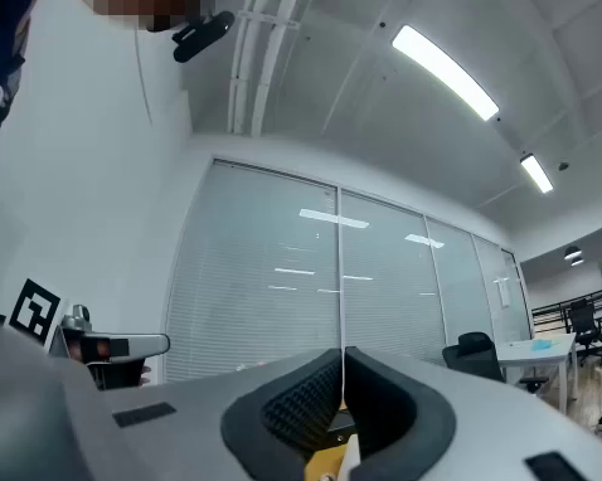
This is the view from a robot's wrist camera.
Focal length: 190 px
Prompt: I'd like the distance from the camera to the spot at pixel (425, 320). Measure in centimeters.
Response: Approximately 135.9 cm.

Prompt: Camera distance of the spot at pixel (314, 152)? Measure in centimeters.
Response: Somewhere near 182.8 cm.

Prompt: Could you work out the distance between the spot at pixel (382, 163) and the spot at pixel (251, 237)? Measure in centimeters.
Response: Close to 178.4 cm.

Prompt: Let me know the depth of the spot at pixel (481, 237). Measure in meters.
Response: Roughly 2.207 m.

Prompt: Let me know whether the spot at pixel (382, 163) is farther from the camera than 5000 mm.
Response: Nope

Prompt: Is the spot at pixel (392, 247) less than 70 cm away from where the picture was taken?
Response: Nope

